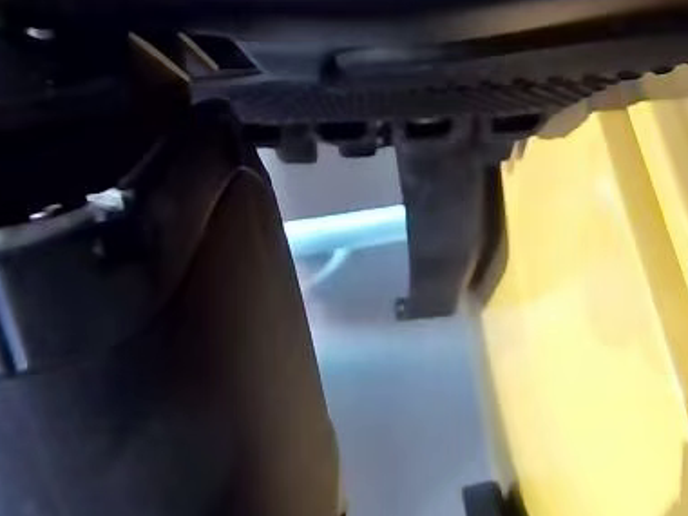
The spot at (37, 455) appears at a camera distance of 56 millimetres.
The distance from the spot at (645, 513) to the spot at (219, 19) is 153 millimetres.
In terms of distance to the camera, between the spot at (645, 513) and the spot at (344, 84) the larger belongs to the spot at (645, 513).
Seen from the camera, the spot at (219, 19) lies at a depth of 53 millimetres.
